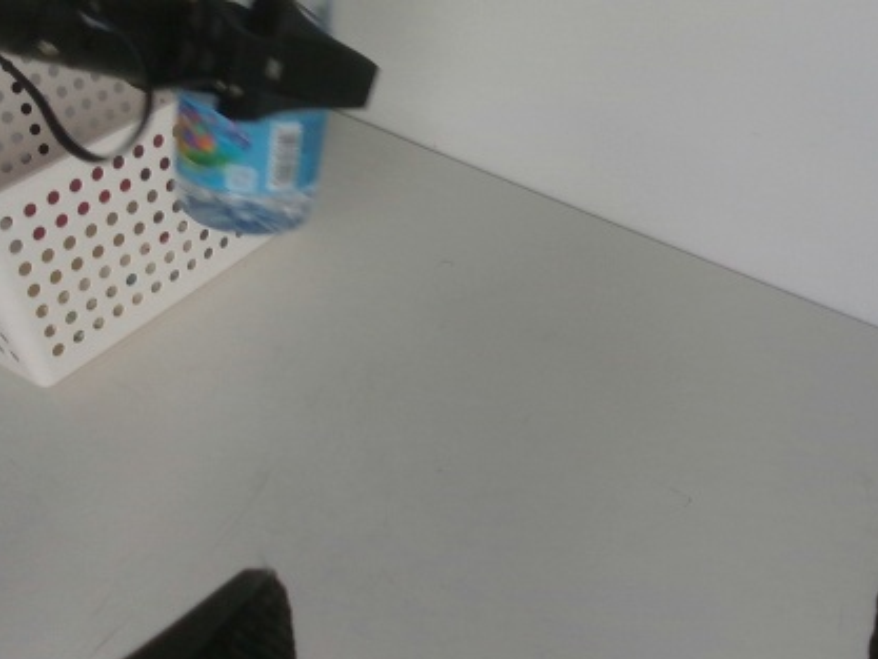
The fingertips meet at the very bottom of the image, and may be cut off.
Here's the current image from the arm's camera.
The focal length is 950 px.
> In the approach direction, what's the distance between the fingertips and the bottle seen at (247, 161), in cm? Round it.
31
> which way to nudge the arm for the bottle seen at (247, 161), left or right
left
